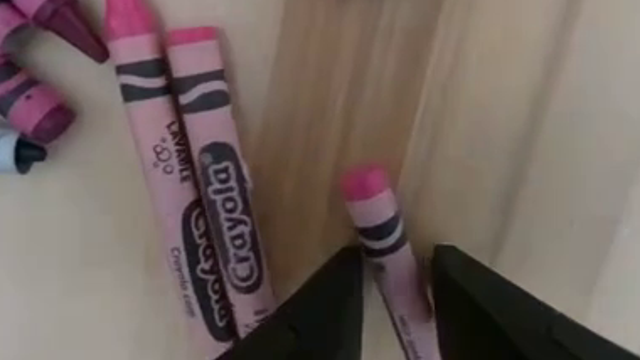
depth at the paper-wrapped shaft near (394,285): 104 mm
the paper-wrapped shaft near (394,285) → pixel (122,137) length: 58 mm
pixel (16,330) z distance from camera: 112 mm
pixel (386,127) camera depth: 101 mm
